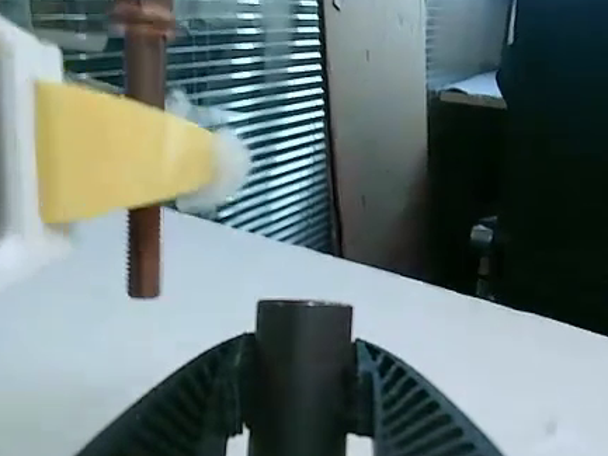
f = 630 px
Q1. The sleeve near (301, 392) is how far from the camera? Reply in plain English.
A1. It's roughly 114 mm from the lens.

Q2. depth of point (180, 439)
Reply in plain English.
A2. Close to 95 mm.

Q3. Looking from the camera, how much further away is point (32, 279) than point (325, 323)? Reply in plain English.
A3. Depth difference is 339 mm.

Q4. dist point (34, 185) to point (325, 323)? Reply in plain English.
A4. Straight line: 54 mm.

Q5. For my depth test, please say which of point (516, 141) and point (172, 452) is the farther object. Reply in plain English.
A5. Point (516, 141) is further.

